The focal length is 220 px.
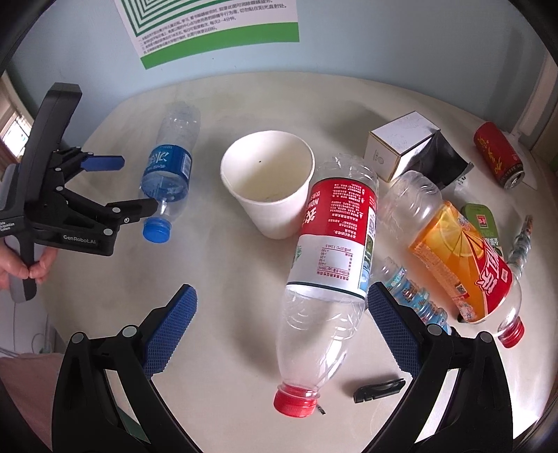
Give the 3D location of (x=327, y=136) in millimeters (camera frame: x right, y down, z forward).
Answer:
(68, -133, 286)

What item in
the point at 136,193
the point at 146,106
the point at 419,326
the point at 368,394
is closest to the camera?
the point at 419,326

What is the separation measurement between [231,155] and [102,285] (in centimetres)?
26.5

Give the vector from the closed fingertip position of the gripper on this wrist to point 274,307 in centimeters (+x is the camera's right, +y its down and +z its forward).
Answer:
(-0.8, 3.8, 6.2)

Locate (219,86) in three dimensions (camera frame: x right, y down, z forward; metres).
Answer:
(-0.147, -0.336, 0.413)

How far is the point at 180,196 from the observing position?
0.24 meters

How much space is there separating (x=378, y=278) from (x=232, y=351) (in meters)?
0.15

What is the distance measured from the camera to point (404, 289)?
0.16m

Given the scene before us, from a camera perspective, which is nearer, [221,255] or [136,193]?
[221,255]

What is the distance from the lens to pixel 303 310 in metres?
0.14

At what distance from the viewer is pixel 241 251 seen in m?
0.22

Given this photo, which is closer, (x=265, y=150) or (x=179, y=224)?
(x=265, y=150)

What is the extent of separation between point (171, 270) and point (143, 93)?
0.70 metres

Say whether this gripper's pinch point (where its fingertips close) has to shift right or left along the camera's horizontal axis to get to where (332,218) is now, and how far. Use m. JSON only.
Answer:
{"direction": "right", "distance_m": 0.036}

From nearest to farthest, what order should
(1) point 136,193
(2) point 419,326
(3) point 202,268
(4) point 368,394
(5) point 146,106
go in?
(2) point 419,326
(4) point 368,394
(3) point 202,268
(1) point 136,193
(5) point 146,106

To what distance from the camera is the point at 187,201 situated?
0.837ft

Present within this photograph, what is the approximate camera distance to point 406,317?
0.241 ft

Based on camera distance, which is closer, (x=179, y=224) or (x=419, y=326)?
(x=419, y=326)

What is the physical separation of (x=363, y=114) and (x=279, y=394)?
0.39 meters

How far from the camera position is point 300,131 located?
296 millimetres

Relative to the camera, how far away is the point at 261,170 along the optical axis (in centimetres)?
18.7

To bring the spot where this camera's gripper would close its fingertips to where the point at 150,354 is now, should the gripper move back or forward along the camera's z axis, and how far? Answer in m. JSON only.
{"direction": "back", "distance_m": 0.070}

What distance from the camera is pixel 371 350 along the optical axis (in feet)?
0.53

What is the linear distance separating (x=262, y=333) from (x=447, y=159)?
31.0 centimetres

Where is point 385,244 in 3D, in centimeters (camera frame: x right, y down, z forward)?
(10.8, 1.8, 20.4)

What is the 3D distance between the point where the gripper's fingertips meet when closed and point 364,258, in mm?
62

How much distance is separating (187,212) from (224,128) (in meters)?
0.17
